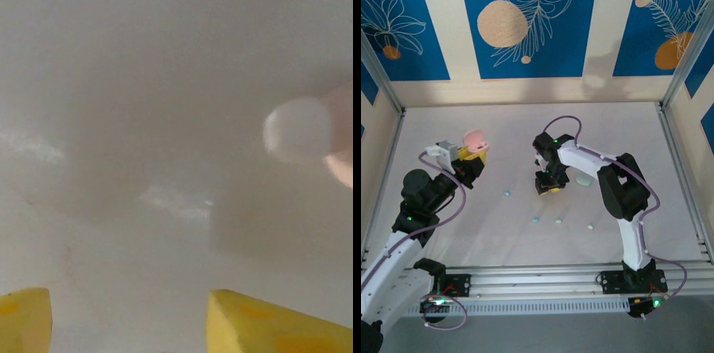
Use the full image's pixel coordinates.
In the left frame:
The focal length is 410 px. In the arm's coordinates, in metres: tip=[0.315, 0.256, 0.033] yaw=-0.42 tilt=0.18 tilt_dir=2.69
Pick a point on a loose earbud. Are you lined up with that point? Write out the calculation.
Loose earbud: pixel (349, 142)
Going straight down, the gripper lands at: (140, 259)
Error right in the picture ≈ 0.042 m
Error up in the picture ≈ 0.038 m
Picture right, in the arm's axes = (cos(yaw), sin(yaw)) = (cos(-0.42), sin(-0.42)) = (0.913, -0.408)
Picture up, in the arm's axes = (-sin(yaw), cos(yaw)) = (0.408, 0.913)
Move = error right * picture right + error up * picture up = 0.042 * (0.913, -0.408) + 0.038 * (0.408, 0.913) = (0.054, 0.018) m
Target = tip + move = (0.315, 0.256) + (0.054, 0.018) = (0.369, 0.274) m
Distance to move = sqrt(0.054^2 + 0.018^2) = 0.057 m
Lined up (within 0.02 m)? 0.057 >= 0.02, so no
